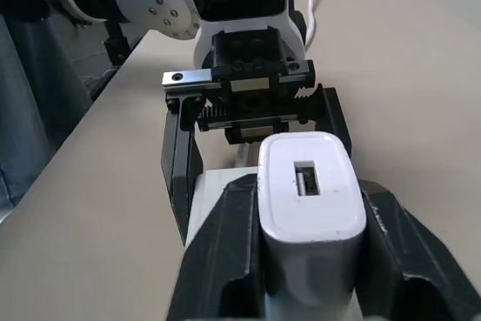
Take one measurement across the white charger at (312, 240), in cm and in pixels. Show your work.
True span ≈ 1.8 cm
Endpoints: (268, 244), (360, 236)
Span in pixels = √((360 − 268)² + (244 − 236)²) = 92 px
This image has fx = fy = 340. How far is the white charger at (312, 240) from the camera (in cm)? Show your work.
Distance from the camera = focal length × true span ÷ span in pixels = 340 × 1.8 ÷ 92 = 6.7 cm
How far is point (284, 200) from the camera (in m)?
0.072
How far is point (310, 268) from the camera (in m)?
0.071
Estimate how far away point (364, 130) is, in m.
0.244
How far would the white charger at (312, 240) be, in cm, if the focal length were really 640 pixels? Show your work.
Distance from the camera = focal length × true span ÷ span in pixels = 640 × 1.8 ÷ 92 = 12.5 cm
